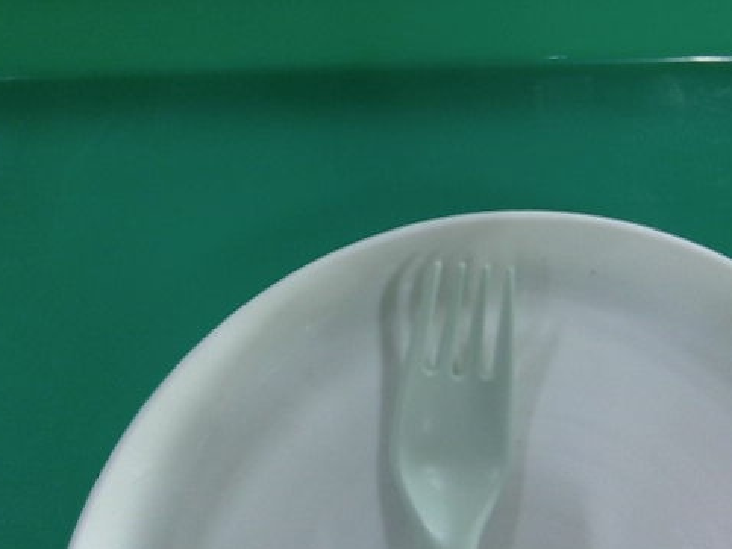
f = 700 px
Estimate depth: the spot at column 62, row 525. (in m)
0.157 metres.
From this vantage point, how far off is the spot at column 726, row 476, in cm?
15.2 centimetres.
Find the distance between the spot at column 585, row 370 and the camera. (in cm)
15.5 centimetres.
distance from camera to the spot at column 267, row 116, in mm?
167 millimetres.
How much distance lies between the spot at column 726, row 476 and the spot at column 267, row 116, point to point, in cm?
13.2 centimetres.
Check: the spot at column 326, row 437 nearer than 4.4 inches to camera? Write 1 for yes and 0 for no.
0
